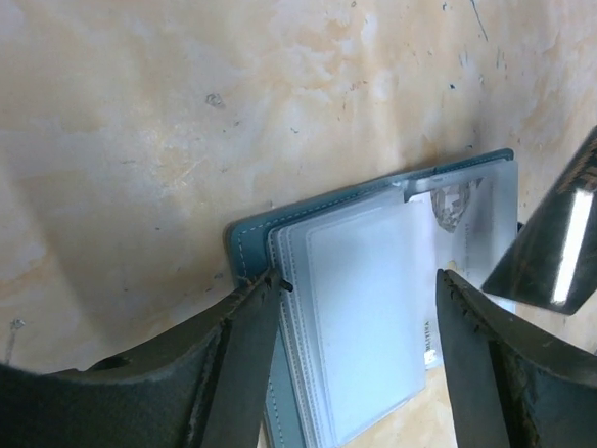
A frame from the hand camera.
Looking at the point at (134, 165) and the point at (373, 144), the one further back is the point at (373, 144).
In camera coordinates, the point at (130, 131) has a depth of 0.12 m.
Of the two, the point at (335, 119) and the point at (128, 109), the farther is the point at (335, 119).
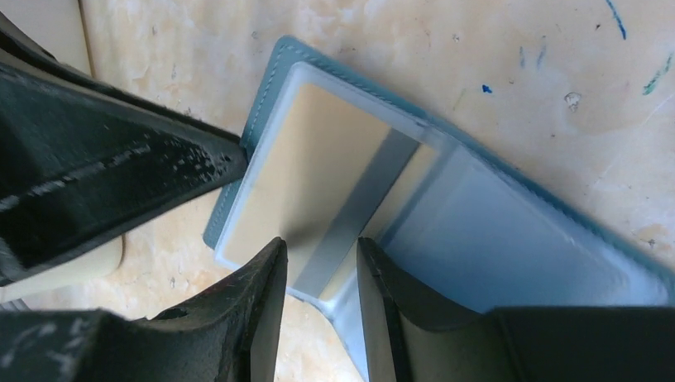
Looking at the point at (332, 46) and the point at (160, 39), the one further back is the point at (160, 39).
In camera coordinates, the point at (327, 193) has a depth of 0.14 m.
